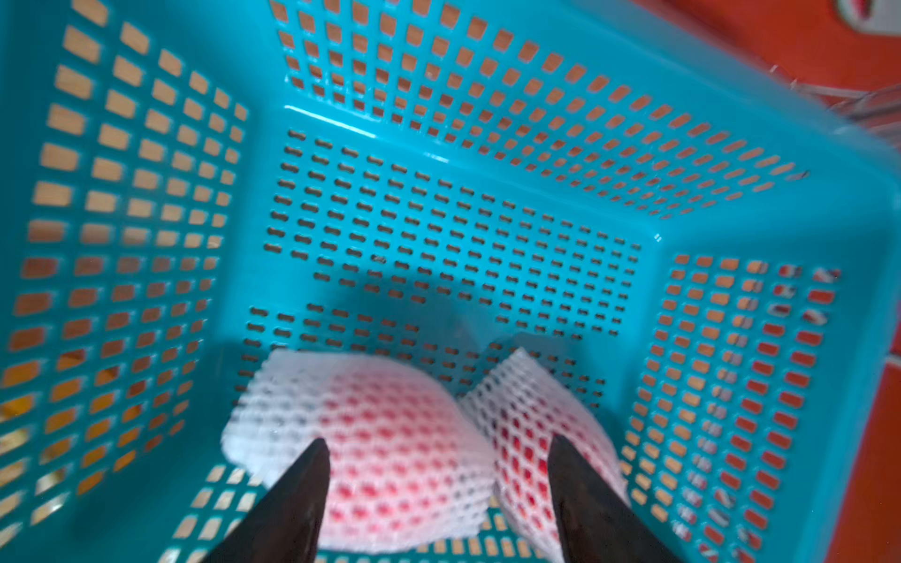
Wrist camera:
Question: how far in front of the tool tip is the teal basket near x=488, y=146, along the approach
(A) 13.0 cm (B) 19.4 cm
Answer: (A) 13.0 cm

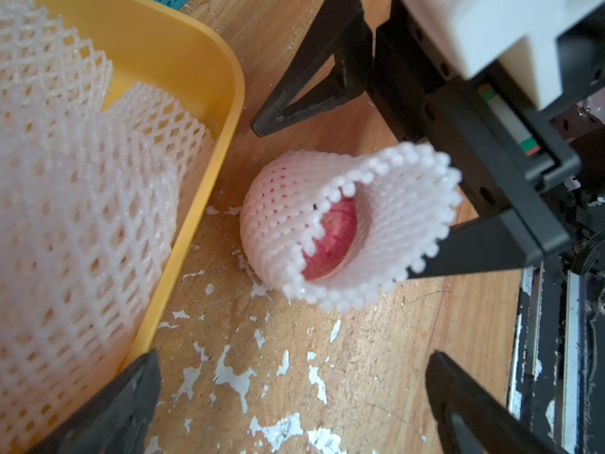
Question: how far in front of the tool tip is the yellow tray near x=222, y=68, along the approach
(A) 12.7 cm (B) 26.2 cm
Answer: (A) 12.7 cm

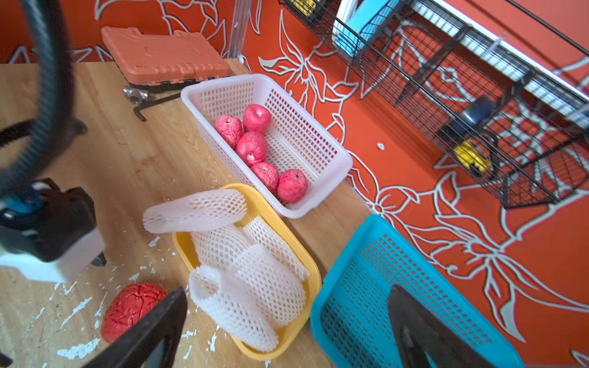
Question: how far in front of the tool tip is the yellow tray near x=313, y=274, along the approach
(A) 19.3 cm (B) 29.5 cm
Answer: (A) 19.3 cm

